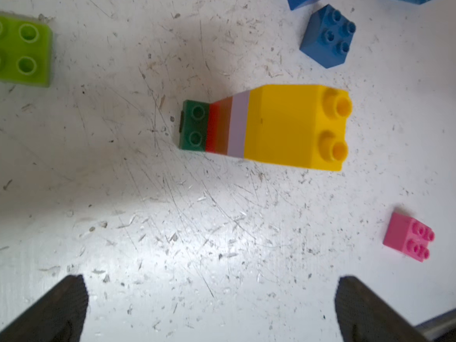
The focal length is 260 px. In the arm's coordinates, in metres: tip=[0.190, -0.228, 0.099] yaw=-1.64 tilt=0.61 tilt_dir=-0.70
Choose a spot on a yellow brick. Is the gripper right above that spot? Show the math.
Yellow brick: pixel (296, 119)
Going straight down, the gripper lands at: (162, 225)
Error right in the picture ≈ 0.036 m
Error up in the picture ≈ 0.060 m
Picture right, in the arm's axes = (cos(yaw), sin(yaw)) = (cos(-1.64), sin(-1.64)) = (-0.069, -0.998)
Picture up, in the arm's axes = (-sin(yaw), cos(yaw)) = (0.998, -0.069)
Move = error right × picture right + error up × picture up = 0.036 × (-0.069, -0.998) + 0.060 × (0.998, -0.069) = (0.057, -0.040) m
New position = tip + move = (0.190, -0.228) + (0.057, -0.040) = (0.247, -0.268) m
Length of the move = √(0.057² + (-0.040)²) = 0.070 m
Lined up (within 0.02 m)? 0.070 ≥ 0.02, so no
